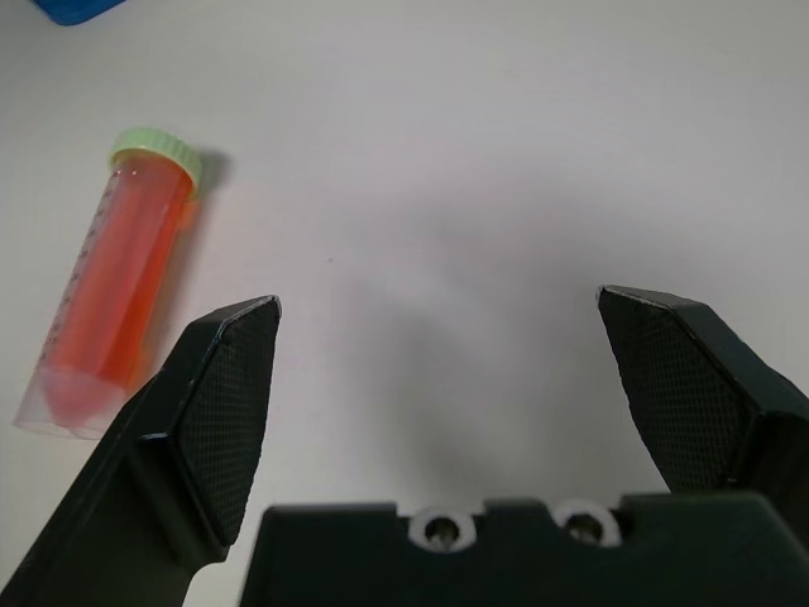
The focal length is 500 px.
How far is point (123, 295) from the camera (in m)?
0.17
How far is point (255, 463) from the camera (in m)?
0.08
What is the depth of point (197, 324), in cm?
7.5
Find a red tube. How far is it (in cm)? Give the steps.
Position in the image: (114, 290)
Opposite edges: (64, 434), (173, 135)
Span in pixels = sqrt((173 - 64)^2 + (434 - 135)^2) = 318 px
Physical span ≈ 11.5 cm
Depth = focal length * physical span / span in pixels = 500 * 11.5 / 318 = 18.1 cm
